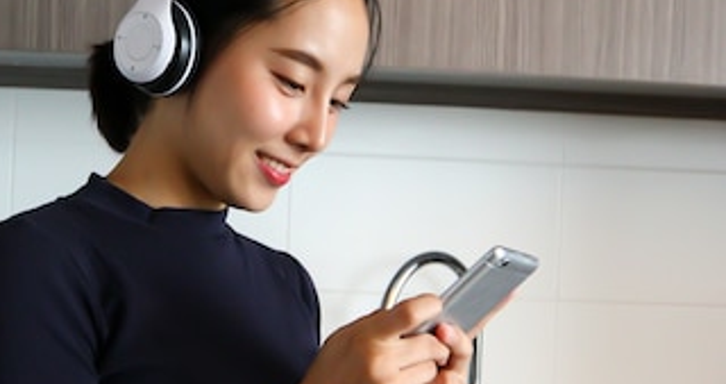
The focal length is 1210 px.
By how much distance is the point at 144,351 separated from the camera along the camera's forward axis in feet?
2.56

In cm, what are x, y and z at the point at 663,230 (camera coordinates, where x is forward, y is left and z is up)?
(188, -45, -6)

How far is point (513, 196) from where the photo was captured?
72.4 inches

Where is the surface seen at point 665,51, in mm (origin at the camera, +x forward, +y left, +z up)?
(1560, -373, 174)

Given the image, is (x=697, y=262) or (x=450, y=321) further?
(x=697, y=262)

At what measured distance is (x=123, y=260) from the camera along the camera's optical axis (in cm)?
79

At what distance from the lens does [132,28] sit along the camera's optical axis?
797 mm

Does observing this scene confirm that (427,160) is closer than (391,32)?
No

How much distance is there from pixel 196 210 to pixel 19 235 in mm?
154

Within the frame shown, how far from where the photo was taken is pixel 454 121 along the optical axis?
1.83 meters

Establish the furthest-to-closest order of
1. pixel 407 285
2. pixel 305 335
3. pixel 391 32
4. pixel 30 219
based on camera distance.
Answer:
pixel 407 285, pixel 391 32, pixel 305 335, pixel 30 219

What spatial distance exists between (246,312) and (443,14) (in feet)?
2.41

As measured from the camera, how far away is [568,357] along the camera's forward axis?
185 cm

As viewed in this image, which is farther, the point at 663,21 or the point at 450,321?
the point at 663,21

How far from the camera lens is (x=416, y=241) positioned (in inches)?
71.4

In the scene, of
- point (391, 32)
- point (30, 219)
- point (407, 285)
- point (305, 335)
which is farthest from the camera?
point (407, 285)

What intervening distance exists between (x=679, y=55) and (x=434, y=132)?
394 millimetres

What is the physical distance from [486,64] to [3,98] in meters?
0.71

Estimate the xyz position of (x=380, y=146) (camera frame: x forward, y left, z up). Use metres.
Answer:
(1.81, -0.02, 0.07)

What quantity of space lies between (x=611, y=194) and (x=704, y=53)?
348mm

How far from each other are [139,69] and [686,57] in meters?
0.95

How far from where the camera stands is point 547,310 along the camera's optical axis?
184 centimetres

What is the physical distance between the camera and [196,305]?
2.71ft
